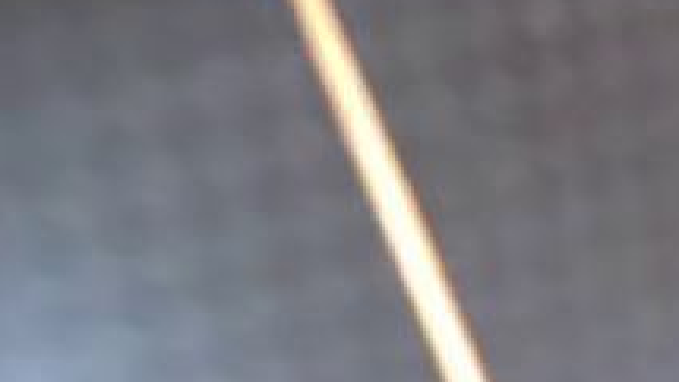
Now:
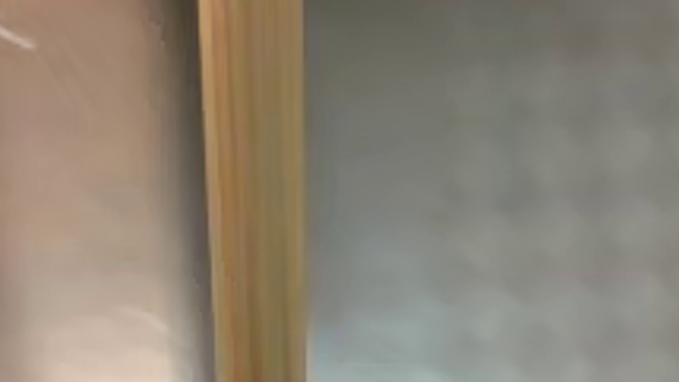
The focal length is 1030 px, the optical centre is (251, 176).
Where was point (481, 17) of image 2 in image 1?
[140, 27]
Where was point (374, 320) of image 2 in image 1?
[69, 362]
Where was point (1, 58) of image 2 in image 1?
out of view
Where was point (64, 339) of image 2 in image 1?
out of view
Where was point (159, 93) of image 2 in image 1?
out of view
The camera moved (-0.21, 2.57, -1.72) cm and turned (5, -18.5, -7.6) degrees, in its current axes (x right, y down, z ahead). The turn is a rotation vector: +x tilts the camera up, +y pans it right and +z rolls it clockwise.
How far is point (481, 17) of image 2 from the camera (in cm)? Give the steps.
In image 1: (140, 27)
Lens distortion: small
With the camera's turn undone = (140, 27) rotated by (-5, 18.5, 7.6) degrees = (490, 125)
Shift in y = 125 - 17 = 108 px
Pixels from centre = 125 - 176 = -51 px
Depth = (focal length * move down - pixels from centre * move ahead) / shift = (1030 * 2.57 - (-51) * (-1.72)) / 108 = (2647.1 - 87.72) / 108 = 2559.38 / 108 = 23.7 cm
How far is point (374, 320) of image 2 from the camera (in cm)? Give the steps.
In image 1: (69, 362)
Lens distortion: small
With the camera's turn undone = (69, 362) rotated by (-5, 18.5, 7.6) degrees = (374, 451)
Shift in y = 451 - 320 = 131 px
Pixels from centre = 451 - 176 = 275 px
Depth = (focal length * move down - pixels from centre * move ahead) / shift = (1030 * 2.57 - 275 * (-1.72)) / 131 = (2647.1 - (-473)) / 131 = 3120.1 / 131 = 23.8 cm
